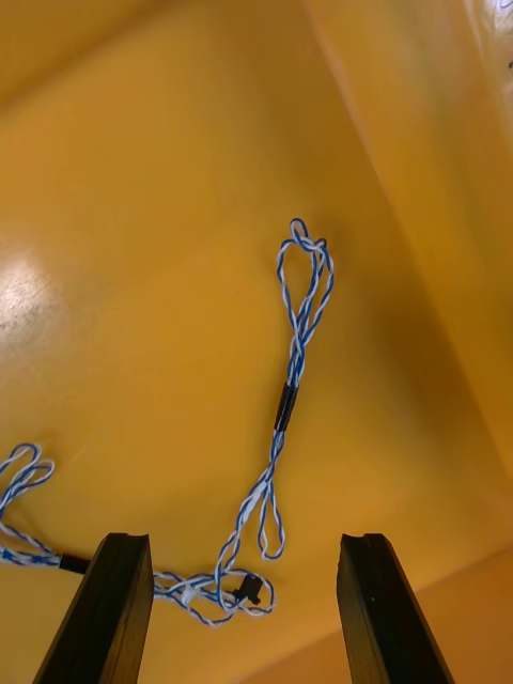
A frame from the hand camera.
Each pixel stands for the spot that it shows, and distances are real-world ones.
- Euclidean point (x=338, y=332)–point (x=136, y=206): 8.9 centimeters.
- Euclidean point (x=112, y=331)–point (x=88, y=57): 9.2 centimeters.
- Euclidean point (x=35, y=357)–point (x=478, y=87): 18.5 centimeters.
